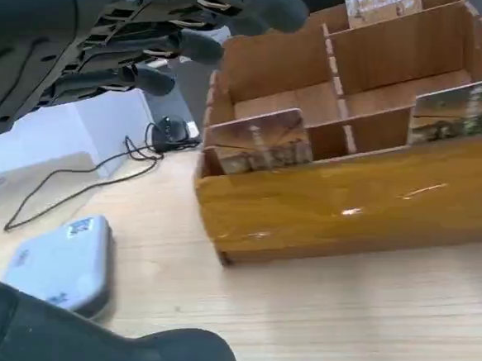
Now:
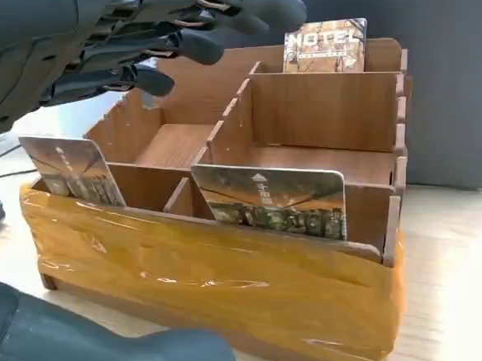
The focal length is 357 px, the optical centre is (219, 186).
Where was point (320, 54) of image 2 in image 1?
[381, 4]
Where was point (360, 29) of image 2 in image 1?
out of view
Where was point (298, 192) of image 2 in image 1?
out of view
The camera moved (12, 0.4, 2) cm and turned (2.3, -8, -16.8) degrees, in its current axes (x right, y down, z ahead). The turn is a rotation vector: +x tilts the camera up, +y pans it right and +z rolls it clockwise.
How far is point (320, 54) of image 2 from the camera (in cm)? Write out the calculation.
Match in image 1: (381, 4)
Lens distortion: small
With the camera's turn undone = (381, 4) rotated by (-2.3, 8, 16.8) degrees = (490, 72)
Disparity in x = 490 − 320 = 170 px
Pixels from centre = 490 − 219 = 271 px
Depth = (focal length × move right − pixels from centre × move ahead) / disparity = (357 × 12 − 271 × 2) / 170 = (4284 − 542) / 170 = 3742 / 170 = 22.0 cm
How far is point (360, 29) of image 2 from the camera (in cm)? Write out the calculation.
Match in image 1: out of view, so can't triangulate
Estimated depth ≈ 20.4 cm
